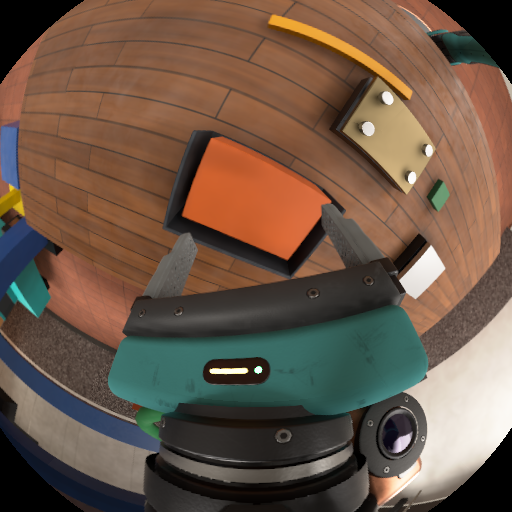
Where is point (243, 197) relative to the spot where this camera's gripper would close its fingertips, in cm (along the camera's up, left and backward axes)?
(4.4, 1.4, -5.5)

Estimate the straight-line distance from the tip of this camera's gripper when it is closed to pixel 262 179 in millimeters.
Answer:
75

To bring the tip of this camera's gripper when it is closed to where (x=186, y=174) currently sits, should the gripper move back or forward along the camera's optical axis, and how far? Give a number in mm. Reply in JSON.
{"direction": "forward", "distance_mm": 50}

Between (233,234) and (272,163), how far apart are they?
0.333ft

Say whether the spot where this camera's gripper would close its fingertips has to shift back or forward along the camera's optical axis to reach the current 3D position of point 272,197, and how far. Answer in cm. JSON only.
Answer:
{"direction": "forward", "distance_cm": 5.5}

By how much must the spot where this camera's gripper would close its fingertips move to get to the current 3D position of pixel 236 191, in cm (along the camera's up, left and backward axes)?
(5.0, 2.1, -5.1)

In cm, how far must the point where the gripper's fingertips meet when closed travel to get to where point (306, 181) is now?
12.8

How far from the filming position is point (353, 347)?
40 millimetres

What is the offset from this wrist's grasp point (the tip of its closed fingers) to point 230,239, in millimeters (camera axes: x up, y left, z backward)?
(1, 36, -115)

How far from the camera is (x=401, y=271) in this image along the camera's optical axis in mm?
337

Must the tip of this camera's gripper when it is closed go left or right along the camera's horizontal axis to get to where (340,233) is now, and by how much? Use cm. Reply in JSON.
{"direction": "right", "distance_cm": 5.2}

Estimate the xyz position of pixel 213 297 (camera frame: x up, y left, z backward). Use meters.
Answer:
(-0.016, 0.016, -0.068)

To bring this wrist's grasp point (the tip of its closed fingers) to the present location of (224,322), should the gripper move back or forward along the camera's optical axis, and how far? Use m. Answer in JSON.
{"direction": "back", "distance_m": 0.093}

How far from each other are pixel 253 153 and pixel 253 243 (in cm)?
11.5

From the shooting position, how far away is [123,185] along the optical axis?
255 millimetres

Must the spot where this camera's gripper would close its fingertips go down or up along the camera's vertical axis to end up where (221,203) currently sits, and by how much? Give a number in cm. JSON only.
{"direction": "up", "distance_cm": 3.9}

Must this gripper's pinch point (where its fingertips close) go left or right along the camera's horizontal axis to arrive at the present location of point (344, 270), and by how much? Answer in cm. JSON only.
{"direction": "right", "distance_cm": 3.3}

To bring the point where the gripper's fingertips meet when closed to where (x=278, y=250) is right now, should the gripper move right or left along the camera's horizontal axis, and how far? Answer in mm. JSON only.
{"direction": "right", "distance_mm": 31}

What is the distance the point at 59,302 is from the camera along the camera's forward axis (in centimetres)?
214.0

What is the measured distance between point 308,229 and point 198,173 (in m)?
0.151
